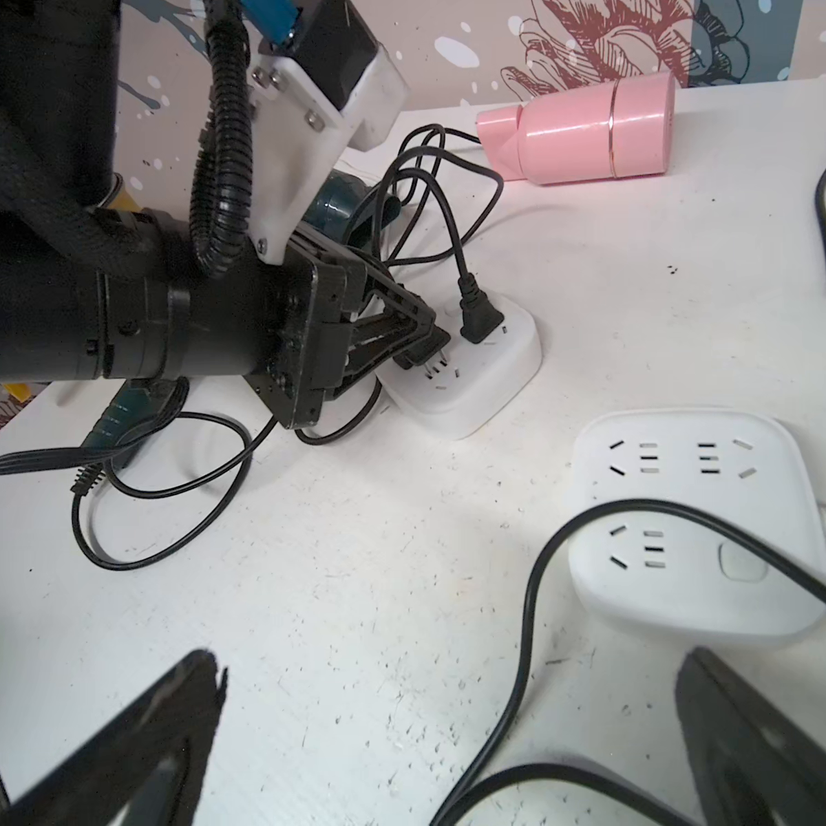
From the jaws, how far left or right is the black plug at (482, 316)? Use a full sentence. Centering the tool tip on the black plug at (482, 316) calls for a sideways translation of 1.9 cm right.
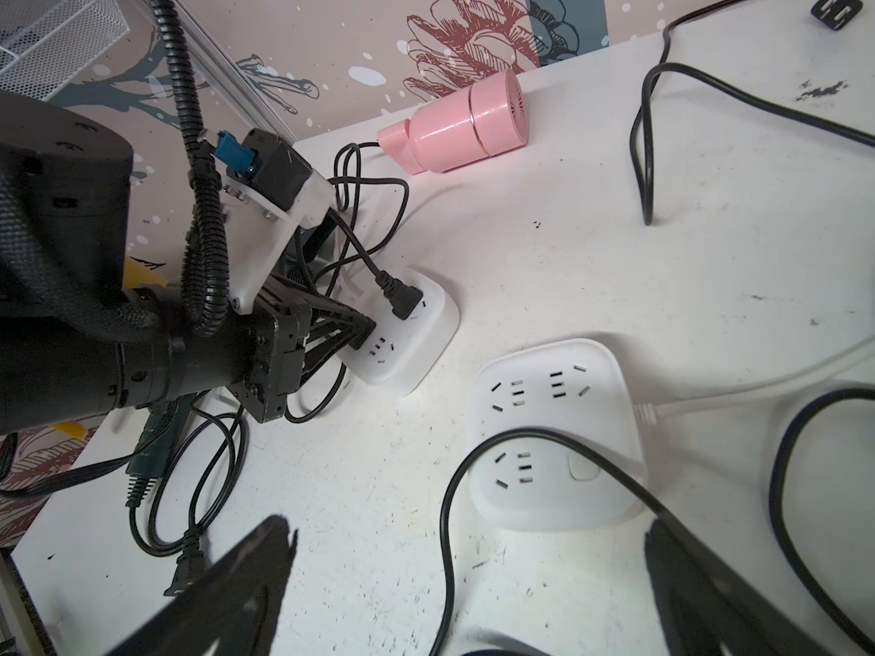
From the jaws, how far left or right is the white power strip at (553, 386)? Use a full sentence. Centering the tool tip on the white power strip at (553, 386) calls for a sideways translation of 5.0 cm right.
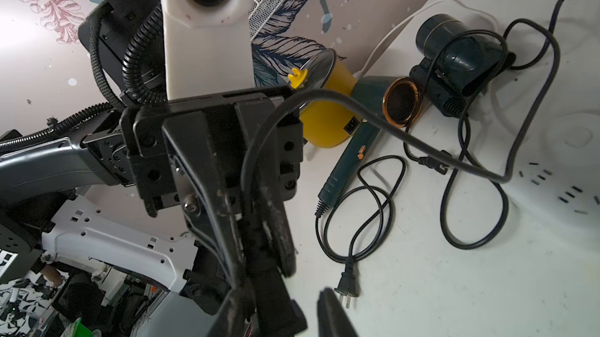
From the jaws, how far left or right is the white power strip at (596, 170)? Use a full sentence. Centering the tool tip on the white power strip at (596, 170) calls for a sideways translation of 26.0 cm right.
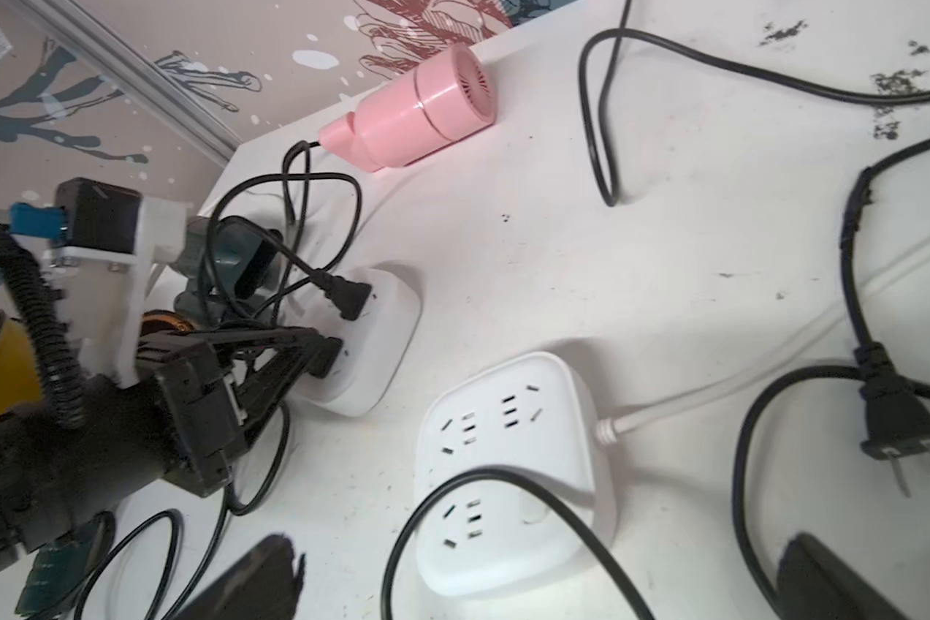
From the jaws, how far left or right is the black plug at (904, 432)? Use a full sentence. Centering the tool tip on the black plug at (904, 432) calls for a sideways translation of 13.1 cm right.
